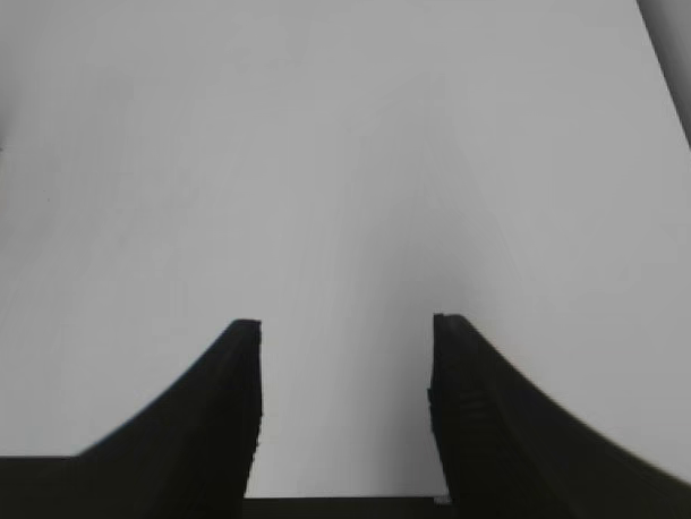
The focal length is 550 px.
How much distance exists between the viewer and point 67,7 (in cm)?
52.1

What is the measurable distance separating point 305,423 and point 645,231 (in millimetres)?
273

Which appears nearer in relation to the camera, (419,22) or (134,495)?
(134,495)

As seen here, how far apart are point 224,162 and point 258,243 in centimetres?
7.8

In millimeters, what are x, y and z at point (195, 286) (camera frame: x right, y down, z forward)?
(-104, 18, 390)

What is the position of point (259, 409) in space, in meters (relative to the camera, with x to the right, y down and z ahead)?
(-0.018, 0.031, 0.118)

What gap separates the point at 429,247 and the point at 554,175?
11.6 cm

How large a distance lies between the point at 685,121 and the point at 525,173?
161 millimetres

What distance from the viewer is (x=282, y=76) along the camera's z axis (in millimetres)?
474

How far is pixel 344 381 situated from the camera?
1.177ft

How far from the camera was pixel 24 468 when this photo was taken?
34.4 centimetres

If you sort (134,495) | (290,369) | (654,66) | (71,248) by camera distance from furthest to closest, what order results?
(654,66) > (71,248) > (290,369) > (134,495)

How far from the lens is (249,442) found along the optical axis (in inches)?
4.26

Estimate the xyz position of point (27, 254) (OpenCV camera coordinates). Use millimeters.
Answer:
(-228, -4, 405)

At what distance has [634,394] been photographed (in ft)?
1.148

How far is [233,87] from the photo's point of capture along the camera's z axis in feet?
1.543

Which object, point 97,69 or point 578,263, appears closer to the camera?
point 578,263

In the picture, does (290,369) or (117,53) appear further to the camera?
(117,53)

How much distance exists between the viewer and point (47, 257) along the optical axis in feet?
1.324

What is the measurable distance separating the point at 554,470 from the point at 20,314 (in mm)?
401

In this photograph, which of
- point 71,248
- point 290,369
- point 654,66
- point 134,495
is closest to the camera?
point 134,495

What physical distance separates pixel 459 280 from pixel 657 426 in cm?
14.8

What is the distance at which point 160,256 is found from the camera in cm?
40.1
